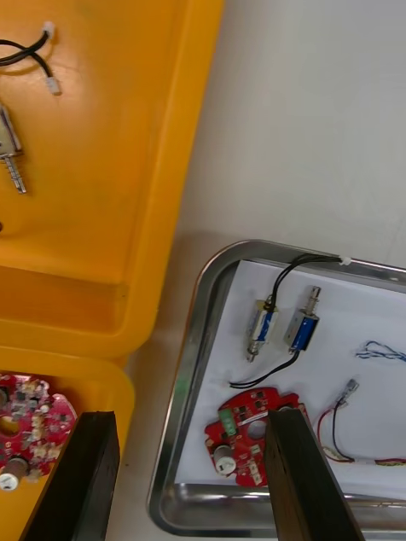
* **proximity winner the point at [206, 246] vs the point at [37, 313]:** point at [37, 313]
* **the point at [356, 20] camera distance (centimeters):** 21.9
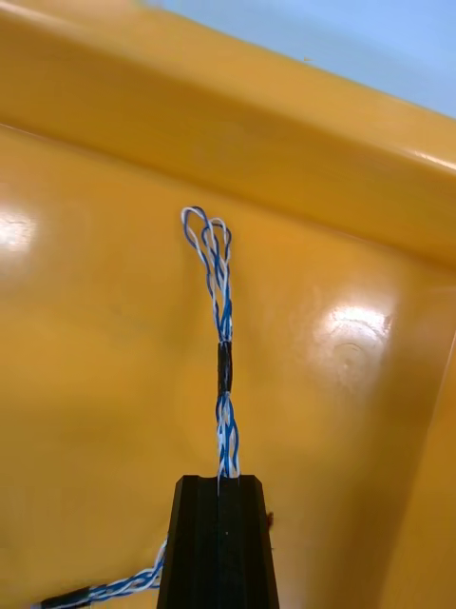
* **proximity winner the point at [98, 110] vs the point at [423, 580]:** point at [98, 110]
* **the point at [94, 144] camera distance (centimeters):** 14.7
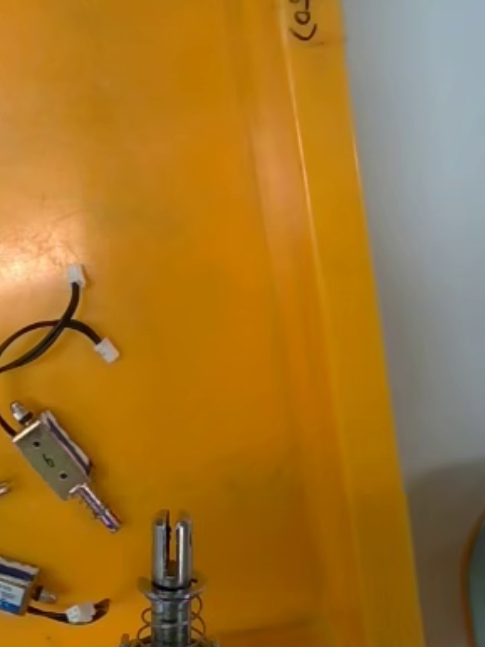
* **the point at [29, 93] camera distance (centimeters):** 23.1
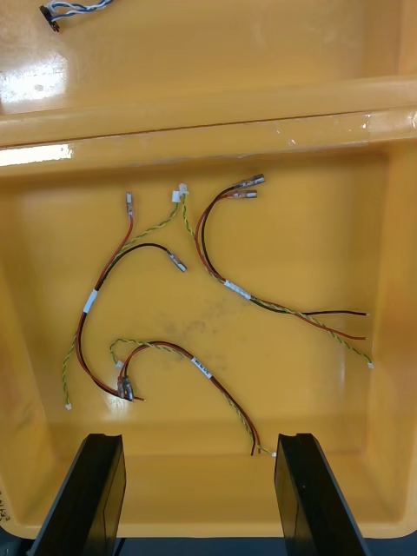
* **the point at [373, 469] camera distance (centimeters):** 29.8
